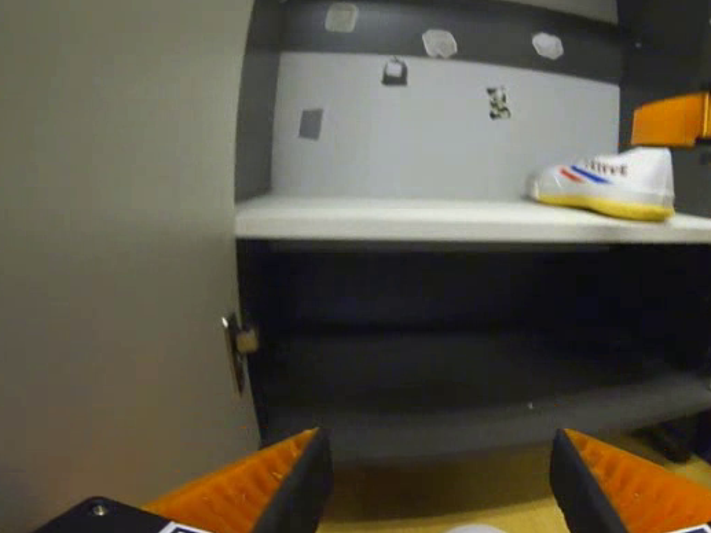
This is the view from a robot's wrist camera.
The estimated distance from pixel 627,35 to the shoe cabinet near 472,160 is 33 centimetres.
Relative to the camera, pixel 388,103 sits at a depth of 51 centimetres.
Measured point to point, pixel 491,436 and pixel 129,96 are 32 centimetres apart.
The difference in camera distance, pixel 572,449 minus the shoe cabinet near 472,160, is -41 centimetres.
